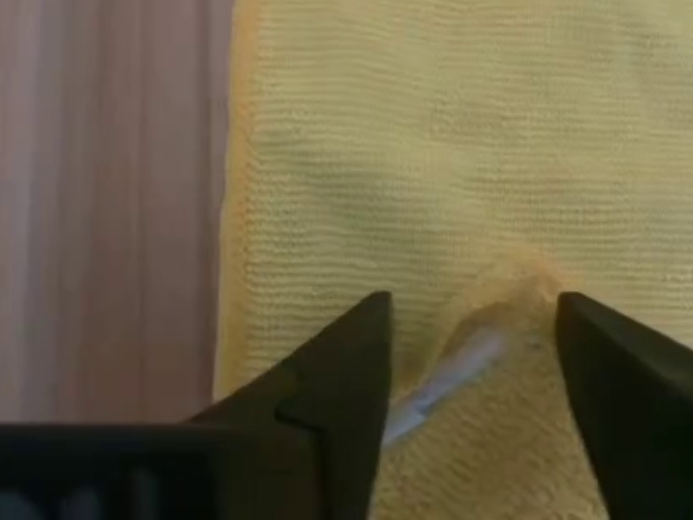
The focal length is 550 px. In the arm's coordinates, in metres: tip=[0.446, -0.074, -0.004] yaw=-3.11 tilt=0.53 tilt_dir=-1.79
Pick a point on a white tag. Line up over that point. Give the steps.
White tag: at (446, 384)
Where the gripper would land: (473, 311)
Offset right in the image ≈ -0.005 m
Offset up in the image ≈ -0.015 m
Image right, in the arm's axes = (cos(yaw), sin(yaw)) = (cos(-3.11), sin(-3.11)) = (-1.000, -0.032)
Image up, in the arm's axes = (-sin(yaw), cos(yaw)) = (0.032, -1.000)
Move = offset right × image right + offset up × image up = -0.005 × (-1.000, -0.032) + (-0.015) × (0.032, -1.000) = (0.005, 0.015) m
Goal = tip + move = (0.446, -0.074) + (0.005, 0.015) = (0.451, -0.059) m
Length of the move = √(0.005² + 0.015²) = 0.016 m
Lined up to begin with (within 0.02 m)? 0.016 < 0.02, so yes
